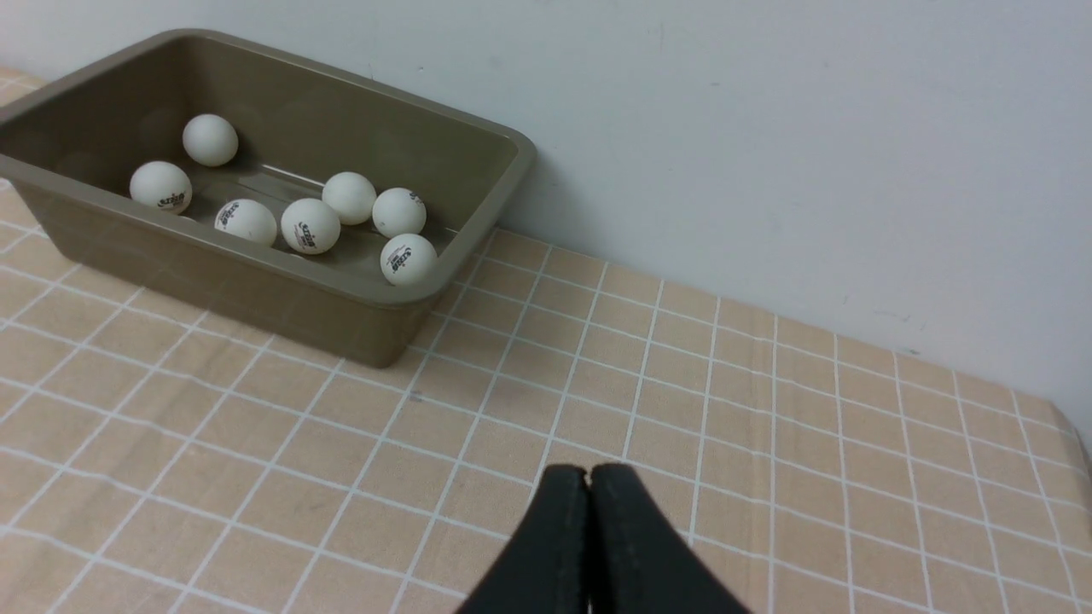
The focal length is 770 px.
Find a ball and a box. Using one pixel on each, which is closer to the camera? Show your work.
Ball: at (309, 220), depth ≈ 54.3 cm
Box: at (324, 122), depth ≈ 60.7 cm
Compare the depths: 54.3 < 60.7
Answer: ball
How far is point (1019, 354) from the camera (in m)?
0.598
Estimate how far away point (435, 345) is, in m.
0.525
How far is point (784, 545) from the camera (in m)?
0.459
